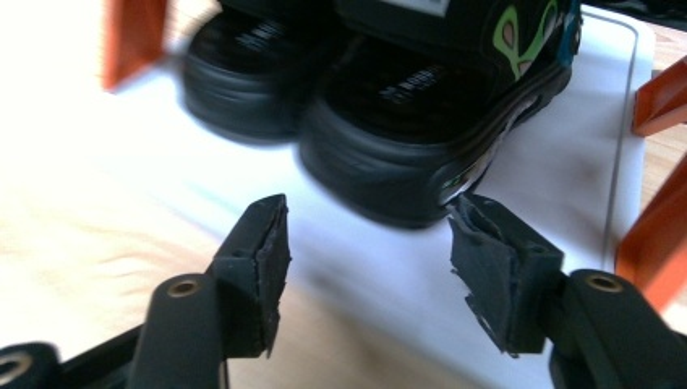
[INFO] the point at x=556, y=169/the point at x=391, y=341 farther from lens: point at x=556, y=169
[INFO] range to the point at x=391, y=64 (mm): 139
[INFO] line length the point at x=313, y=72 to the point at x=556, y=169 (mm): 114
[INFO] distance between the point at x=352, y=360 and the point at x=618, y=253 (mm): 100
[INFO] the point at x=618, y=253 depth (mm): 123
